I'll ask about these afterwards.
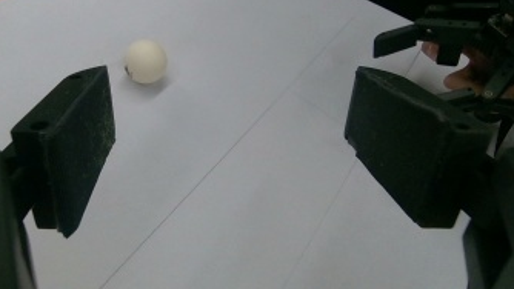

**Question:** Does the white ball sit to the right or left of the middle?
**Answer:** Left.

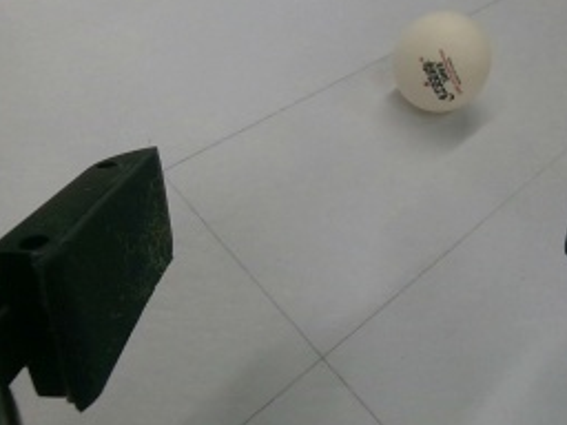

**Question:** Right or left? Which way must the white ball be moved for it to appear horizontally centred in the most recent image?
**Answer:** Left.

